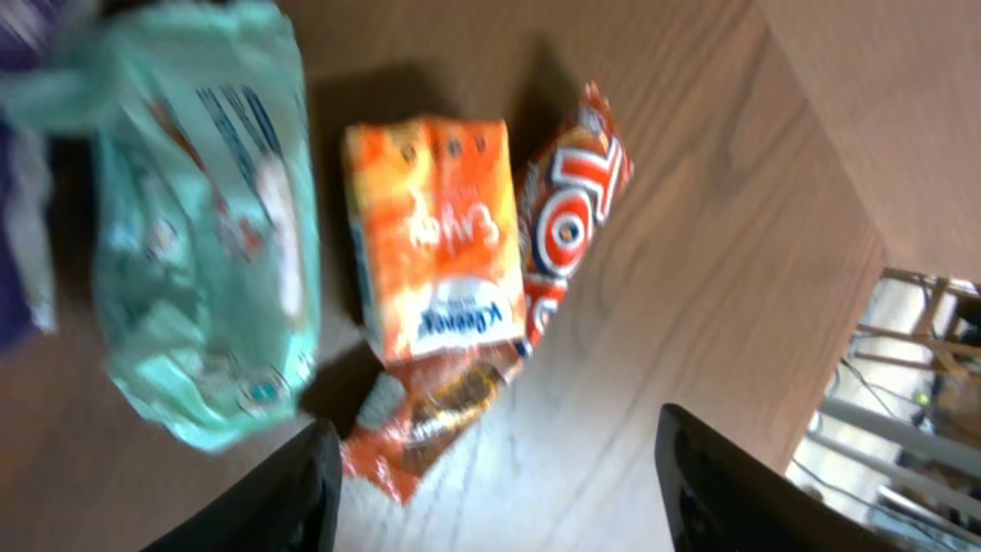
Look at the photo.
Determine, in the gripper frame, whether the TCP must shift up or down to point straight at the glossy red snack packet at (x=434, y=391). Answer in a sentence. In gripper coordinates, pointing straight at the glossy red snack packet at (x=434, y=391) requires the gripper to move down.
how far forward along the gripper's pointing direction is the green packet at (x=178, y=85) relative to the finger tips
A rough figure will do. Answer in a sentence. The forward distance from the fingertips along the approach axis to the green packet at (x=178, y=85) is 4 centimeters.
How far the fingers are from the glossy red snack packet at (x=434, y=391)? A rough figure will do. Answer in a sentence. From the end effector fingertips to the glossy red snack packet at (x=434, y=391) it is 9 centimeters.
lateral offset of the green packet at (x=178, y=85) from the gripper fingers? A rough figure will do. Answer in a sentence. The side-to-side move that centers the gripper on the green packet at (x=178, y=85) is 7 centimeters to the left.
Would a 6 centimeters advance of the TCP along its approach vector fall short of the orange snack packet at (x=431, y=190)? yes
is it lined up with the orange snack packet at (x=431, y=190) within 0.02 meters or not no
